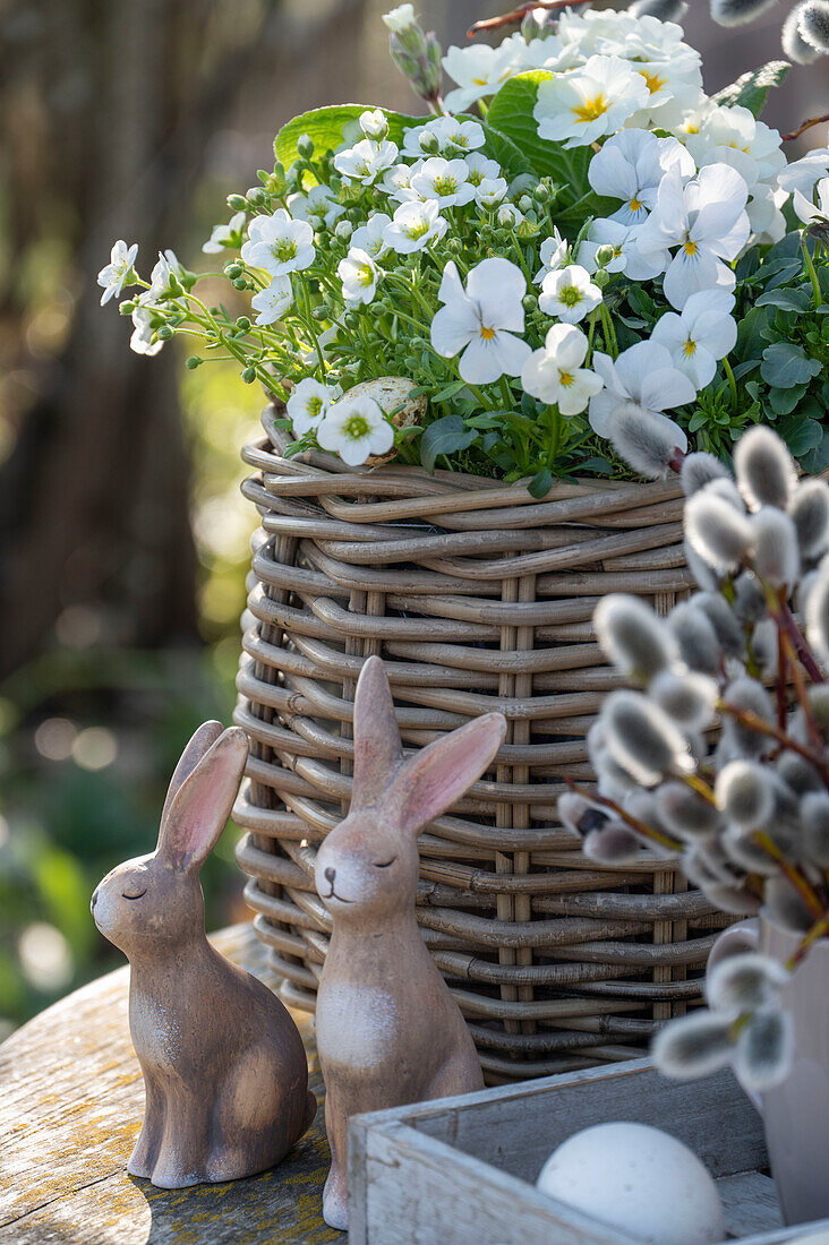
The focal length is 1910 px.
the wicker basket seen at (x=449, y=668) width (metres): 0.201
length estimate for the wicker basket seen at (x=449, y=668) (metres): 0.288
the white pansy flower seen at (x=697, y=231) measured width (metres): 0.037
